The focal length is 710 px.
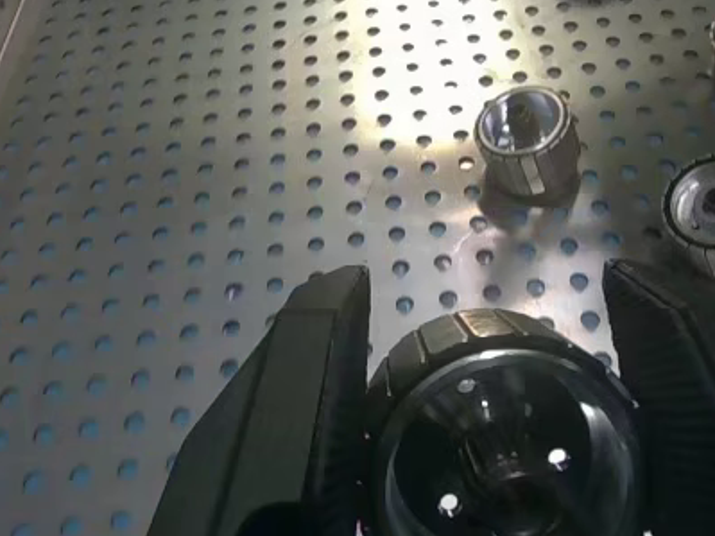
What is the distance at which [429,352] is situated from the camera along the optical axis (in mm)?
89

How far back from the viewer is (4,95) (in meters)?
0.34

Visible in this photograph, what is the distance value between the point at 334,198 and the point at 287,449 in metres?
0.21

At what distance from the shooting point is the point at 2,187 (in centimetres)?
30.8

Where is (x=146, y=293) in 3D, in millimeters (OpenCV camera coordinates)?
(-77, 9, 265)

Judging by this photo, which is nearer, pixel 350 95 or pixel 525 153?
pixel 525 153

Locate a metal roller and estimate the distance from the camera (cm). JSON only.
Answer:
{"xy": [504, 466], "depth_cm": 8.3}

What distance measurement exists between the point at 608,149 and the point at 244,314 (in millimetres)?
151

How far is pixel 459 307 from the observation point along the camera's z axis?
239mm

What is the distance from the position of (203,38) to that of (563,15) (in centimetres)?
17.3

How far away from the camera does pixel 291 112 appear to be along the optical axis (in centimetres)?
30.5

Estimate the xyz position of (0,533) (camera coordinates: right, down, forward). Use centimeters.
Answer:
(-10.9, 8.2, 22.5)

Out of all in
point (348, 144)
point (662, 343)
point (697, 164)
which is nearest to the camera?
point (662, 343)

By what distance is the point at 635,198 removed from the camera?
0.25 metres

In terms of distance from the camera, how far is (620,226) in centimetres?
24.3

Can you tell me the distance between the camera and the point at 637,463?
0.274ft

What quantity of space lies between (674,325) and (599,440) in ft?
0.06

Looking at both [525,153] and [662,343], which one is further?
[525,153]
